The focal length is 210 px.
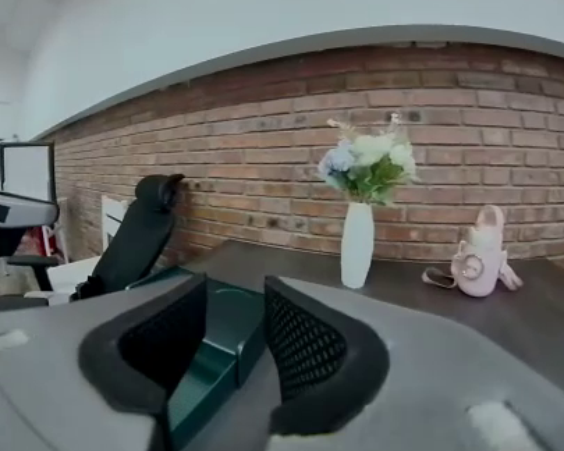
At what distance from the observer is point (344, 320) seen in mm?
81

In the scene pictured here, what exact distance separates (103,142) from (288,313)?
5.063 ft

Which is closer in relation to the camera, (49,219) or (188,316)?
(188,316)

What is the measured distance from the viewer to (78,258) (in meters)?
1.457

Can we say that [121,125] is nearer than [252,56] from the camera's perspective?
No

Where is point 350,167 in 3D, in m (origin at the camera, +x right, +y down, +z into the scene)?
(0.144, -0.114, 0.430)

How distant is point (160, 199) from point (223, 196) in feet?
0.809

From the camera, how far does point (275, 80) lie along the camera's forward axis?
0.619 meters

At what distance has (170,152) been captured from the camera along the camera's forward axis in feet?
2.696

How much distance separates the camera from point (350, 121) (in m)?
0.603

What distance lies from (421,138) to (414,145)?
3.0 cm

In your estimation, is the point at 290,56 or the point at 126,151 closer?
the point at 290,56

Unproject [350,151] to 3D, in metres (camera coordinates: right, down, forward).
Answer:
(0.143, -0.145, 0.414)

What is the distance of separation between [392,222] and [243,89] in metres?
0.679

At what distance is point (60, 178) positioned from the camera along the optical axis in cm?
134.6

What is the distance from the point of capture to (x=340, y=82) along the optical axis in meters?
0.574

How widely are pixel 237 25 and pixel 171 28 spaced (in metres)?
0.325

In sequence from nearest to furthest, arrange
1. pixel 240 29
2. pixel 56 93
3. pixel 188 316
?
1. pixel 188 316
2. pixel 240 29
3. pixel 56 93

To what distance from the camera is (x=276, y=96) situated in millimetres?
636

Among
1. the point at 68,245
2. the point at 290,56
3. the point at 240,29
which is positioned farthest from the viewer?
the point at 68,245

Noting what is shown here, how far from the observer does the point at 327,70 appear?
56.9 centimetres

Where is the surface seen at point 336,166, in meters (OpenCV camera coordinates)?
(0.116, -0.118, 0.431)

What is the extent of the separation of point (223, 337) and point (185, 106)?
2.856ft
